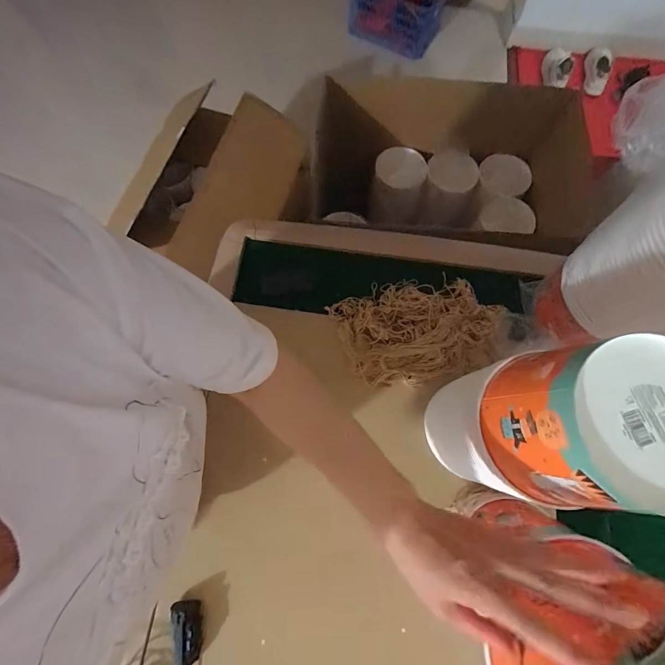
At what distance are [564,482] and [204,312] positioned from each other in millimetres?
325

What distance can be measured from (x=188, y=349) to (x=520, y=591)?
11.55 inches

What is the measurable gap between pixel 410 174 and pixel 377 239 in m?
0.551

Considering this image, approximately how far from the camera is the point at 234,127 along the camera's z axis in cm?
119.4

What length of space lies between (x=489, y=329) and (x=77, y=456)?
58.7cm

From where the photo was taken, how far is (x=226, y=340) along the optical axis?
30.5cm

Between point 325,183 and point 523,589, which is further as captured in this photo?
point 325,183

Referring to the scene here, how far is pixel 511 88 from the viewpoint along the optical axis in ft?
3.327

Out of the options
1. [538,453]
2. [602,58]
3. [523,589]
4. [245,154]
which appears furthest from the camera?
[602,58]

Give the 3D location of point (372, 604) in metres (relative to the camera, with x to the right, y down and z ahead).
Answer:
(0.062, 0.416, 0.541)

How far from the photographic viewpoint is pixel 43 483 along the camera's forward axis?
0.635 ft

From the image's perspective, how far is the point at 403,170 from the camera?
43.84 inches

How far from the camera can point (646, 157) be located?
0.443 m

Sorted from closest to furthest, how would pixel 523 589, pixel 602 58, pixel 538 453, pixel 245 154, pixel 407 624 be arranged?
pixel 523 589 → pixel 538 453 → pixel 407 624 → pixel 245 154 → pixel 602 58

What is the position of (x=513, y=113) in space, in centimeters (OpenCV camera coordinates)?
(53.9, -65.3, 105.3)

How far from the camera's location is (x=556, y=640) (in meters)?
0.213

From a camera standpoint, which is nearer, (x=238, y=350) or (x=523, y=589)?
(x=523, y=589)

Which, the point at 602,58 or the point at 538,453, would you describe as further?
the point at 602,58

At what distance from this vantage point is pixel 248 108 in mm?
1129

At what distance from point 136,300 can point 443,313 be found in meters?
0.512

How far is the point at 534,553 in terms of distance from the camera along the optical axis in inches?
10.31

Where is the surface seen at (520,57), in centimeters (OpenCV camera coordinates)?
(98.2, -143.7, 185.0)

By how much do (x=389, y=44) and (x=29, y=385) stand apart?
260.3cm
